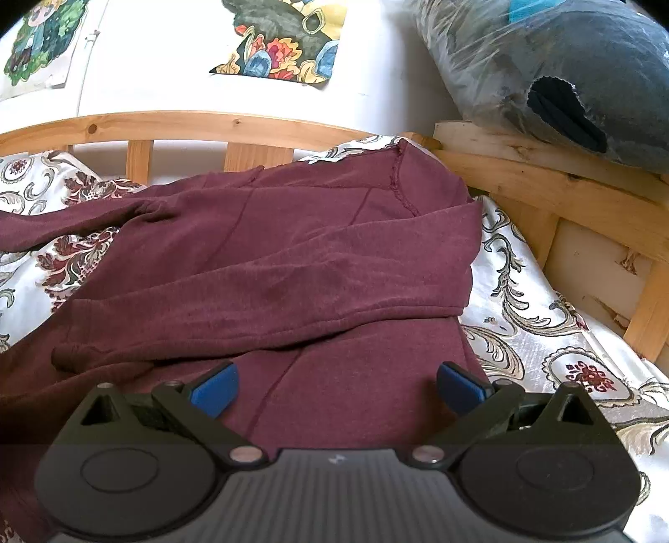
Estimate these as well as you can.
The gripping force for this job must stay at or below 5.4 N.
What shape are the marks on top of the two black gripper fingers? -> The marks on top of the gripper fingers are round.
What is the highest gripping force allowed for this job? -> The highest gripping force allowed is 5.4 N.
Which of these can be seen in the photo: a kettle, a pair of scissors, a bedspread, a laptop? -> Bedspread
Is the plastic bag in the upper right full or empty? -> Full
Work out how far the surface at x=311, y=100 is from the camera's viewpoint. -> Approximately 52.8 cm
